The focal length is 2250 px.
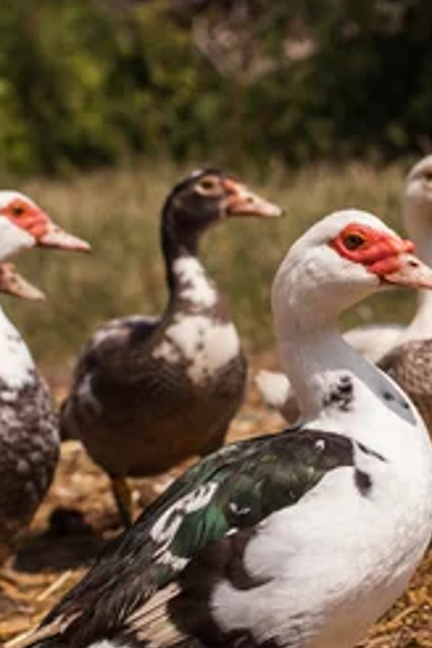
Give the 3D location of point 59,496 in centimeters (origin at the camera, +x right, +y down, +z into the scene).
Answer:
(-51, 57, 747)

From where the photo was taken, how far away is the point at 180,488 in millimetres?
4237

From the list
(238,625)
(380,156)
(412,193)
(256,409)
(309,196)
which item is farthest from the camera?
(380,156)

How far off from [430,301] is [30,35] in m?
10.1

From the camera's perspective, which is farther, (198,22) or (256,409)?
(198,22)

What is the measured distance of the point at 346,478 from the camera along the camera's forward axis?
4.01 metres

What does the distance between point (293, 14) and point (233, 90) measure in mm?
890

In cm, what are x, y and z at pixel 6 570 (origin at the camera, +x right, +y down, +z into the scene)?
(-60, 71, 658)

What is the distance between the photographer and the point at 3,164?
50.9 ft

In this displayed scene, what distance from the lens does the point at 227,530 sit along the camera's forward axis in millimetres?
4036

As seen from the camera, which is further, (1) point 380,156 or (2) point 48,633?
(1) point 380,156

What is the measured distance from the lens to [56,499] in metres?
7.44

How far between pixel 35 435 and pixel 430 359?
972 millimetres

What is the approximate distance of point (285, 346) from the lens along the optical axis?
428cm

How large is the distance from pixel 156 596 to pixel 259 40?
11179 millimetres

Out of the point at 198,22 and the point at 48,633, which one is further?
the point at 198,22

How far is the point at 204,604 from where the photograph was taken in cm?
401

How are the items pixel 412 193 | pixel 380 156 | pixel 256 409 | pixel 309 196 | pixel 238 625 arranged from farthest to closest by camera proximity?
pixel 380 156 > pixel 309 196 > pixel 256 409 > pixel 412 193 > pixel 238 625

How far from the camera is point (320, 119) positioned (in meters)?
14.0

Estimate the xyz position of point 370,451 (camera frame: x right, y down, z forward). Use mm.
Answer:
(278, 231, 4069)

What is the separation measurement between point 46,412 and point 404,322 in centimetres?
366

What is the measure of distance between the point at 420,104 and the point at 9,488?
848 cm

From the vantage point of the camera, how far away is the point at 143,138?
14895mm
